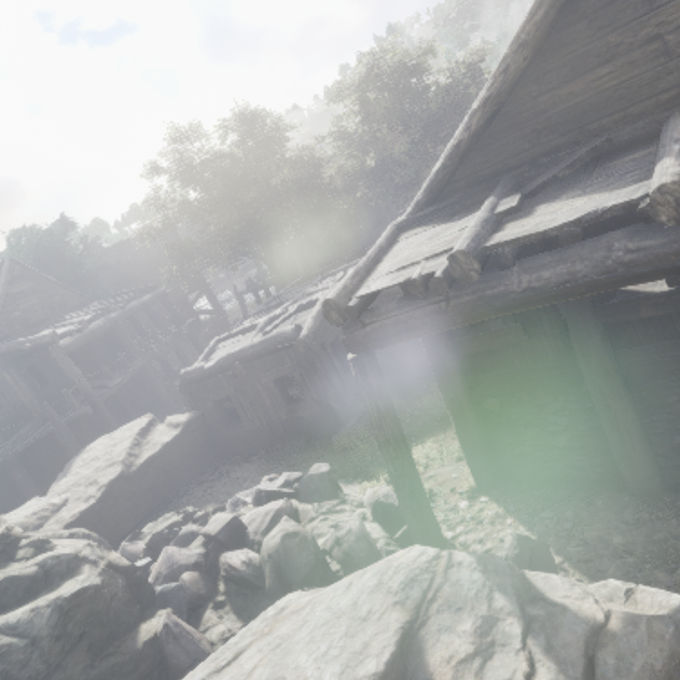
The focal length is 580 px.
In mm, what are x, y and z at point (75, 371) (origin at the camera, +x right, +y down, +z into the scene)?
(-9513, 1081, 21017)

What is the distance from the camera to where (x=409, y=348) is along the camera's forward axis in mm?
16766

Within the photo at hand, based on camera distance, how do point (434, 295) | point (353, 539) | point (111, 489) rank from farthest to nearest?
point (111, 489) > point (353, 539) > point (434, 295)

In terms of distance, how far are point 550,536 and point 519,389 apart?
222cm

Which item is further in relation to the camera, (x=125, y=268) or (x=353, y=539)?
(x=125, y=268)

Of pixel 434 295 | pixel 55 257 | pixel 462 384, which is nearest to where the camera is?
pixel 434 295

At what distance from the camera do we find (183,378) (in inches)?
686

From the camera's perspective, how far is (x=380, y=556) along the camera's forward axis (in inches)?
353

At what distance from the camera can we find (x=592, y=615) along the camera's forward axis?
5.74 metres

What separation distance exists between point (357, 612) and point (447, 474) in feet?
17.9

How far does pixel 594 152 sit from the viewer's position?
6.98 metres

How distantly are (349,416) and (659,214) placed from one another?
11.3m

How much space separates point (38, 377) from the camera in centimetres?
2278

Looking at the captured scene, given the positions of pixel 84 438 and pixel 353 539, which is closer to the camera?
pixel 353 539

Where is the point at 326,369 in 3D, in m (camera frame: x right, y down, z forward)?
(-0.35, 0.76, 15.62)

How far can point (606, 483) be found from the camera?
9216 mm

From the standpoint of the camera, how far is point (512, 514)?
9526mm

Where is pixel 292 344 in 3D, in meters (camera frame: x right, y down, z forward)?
(-1.27, 0.08, 15.55)

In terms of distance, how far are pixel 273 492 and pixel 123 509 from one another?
5.83 meters

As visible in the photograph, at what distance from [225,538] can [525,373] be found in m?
5.78

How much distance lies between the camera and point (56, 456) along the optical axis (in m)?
21.8

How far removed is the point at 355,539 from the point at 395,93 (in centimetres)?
2404
